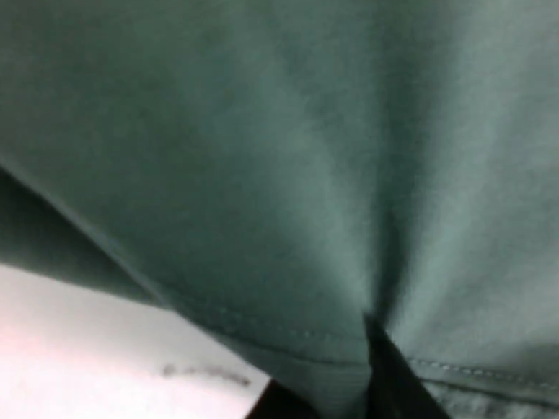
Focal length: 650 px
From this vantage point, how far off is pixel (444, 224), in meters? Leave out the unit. 0.113
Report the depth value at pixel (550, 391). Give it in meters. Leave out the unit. 0.127
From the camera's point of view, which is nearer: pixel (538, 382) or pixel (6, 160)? pixel (6, 160)
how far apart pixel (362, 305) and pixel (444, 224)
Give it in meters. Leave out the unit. 0.020
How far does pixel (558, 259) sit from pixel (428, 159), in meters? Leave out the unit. 0.034
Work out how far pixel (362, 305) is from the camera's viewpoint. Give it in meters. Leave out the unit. 0.114
